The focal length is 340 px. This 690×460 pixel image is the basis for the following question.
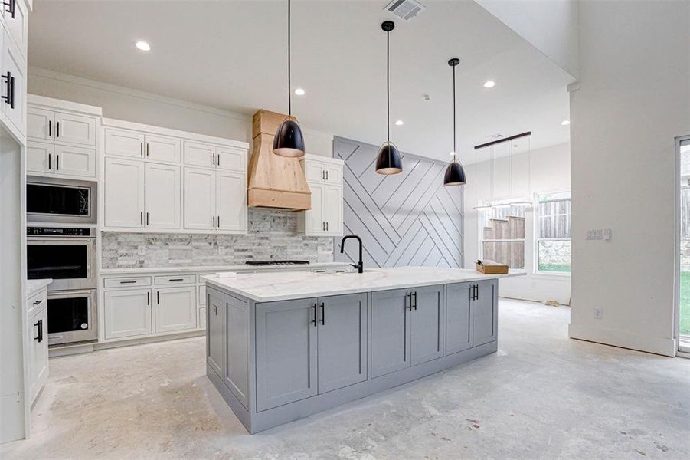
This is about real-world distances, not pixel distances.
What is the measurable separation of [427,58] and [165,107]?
335 centimetres

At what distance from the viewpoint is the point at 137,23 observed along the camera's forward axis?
2953 mm

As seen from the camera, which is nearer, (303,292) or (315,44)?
(303,292)

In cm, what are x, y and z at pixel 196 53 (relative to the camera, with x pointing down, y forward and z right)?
(-176, 340, -148)

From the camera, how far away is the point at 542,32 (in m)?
3.51

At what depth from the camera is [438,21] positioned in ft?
9.83

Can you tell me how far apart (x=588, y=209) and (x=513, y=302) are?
10.6ft

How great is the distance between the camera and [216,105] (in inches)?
186

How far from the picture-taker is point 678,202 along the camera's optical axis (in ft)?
11.7

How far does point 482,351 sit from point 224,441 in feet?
8.48

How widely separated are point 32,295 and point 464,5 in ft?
12.9

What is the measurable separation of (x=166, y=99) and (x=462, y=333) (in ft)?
14.9

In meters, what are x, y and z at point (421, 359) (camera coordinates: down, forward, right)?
(1.10, 2.92, 0.66)

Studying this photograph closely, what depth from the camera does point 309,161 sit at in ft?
17.7

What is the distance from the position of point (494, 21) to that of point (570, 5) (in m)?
1.95

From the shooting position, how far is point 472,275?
3.31 metres

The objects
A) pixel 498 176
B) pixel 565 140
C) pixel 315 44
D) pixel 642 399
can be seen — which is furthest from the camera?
pixel 498 176

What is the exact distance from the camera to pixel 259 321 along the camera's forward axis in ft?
6.83

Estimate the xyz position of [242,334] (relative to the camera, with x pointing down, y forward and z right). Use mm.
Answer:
(672, 2193, -659)

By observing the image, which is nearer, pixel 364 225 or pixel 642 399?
pixel 642 399

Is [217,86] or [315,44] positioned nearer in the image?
[315,44]

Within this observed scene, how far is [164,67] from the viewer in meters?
3.66

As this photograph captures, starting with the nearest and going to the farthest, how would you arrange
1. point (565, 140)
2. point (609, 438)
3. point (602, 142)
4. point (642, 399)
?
point (609, 438) → point (642, 399) → point (602, 142) → point (565, 140)
